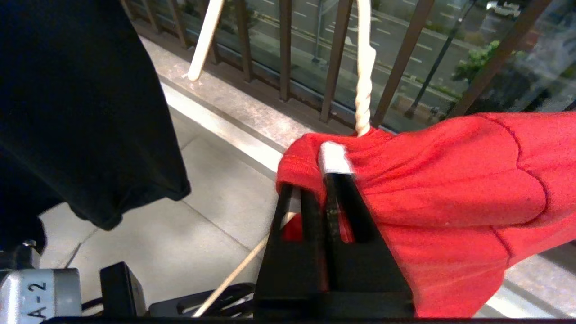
Prompt: The spot at pixel <252, 50> is how far from the spot at pixel <51, 249>, in cm? Tell me briefly.
Response: Roughly 88.9 centimeters in a straight line.

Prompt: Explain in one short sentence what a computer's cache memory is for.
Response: Cache memory keeps frequently used data close to the processor so it can be accessed quickly.

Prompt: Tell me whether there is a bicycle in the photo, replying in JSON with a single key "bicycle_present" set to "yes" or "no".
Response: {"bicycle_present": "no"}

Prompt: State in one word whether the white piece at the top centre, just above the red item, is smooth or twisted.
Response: Twisted

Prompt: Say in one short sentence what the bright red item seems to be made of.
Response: The bright red item seems to be made of fabric.

Prompt: How far is the spot at pixel <459, 55> away from the dark railing @ <335, 59>, in cm? Tell me briefly.
Response: About 22.8 centimeters apart.

